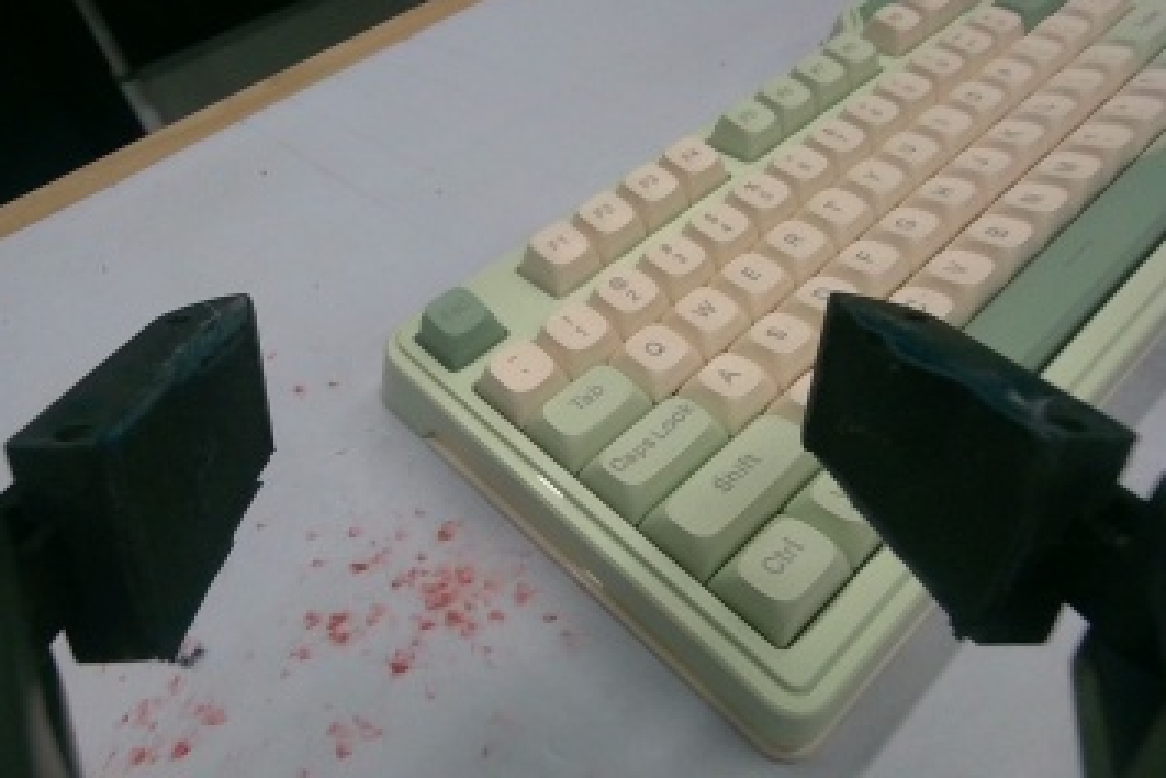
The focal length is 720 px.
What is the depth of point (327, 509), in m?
0.203
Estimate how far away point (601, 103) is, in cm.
34.2
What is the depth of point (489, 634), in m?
0.168
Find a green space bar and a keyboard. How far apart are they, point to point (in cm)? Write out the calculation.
Green space bar: pixel (1085, 262), depth ≈ 17.6 cm
Keyboard: pixel (953, 173), depth ≈ 20.9 cm
Gap across the image ≈ 3.4 cm
Depth gap = 20.9 − 17.6 = 3.3 cm
Total distance = √(gap across the image² + depth gap²) = √(3.4² + 3.3²) = 4.7 cm
